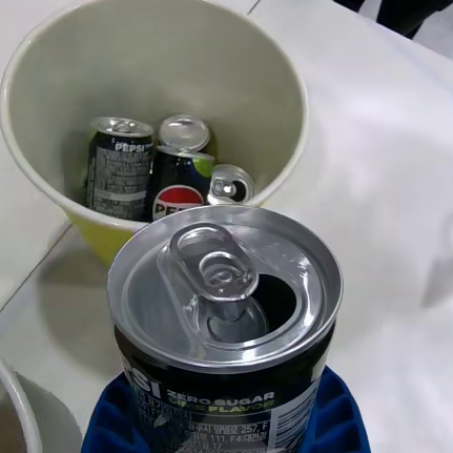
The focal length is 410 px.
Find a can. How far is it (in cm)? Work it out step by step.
Pixel: (119, 158)
Edges: (88, 165), (149, 171)
Span in pixels = √((149 − 88)² + (171 − 165)²) = 61 px
True span ≈ 4.8 cm
Distance = focal length × true span ÷ span in pixels = 410 × 4.8 ÷ 61 = 32.3 cm
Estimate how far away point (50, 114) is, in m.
0.32
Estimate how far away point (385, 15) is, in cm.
140.6
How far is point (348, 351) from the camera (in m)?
0.46
